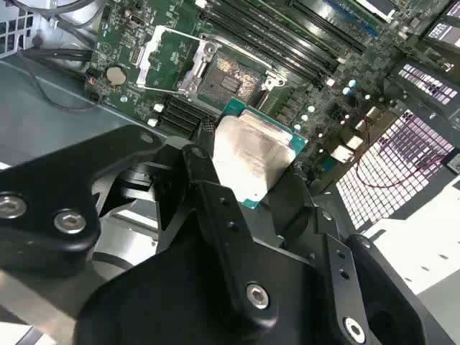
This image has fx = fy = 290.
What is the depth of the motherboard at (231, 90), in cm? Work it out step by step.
True size ≈ 33.3 cm
Edges: (85, 90), (384, 90)
Size in the image = 384 - 85 = 299 px
Distance = focal length × true size / size in the image = 290 × 33.3 / 299 = 32.3 cm
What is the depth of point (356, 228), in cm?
28.3
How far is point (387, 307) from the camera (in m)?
0.090
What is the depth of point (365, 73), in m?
0.302
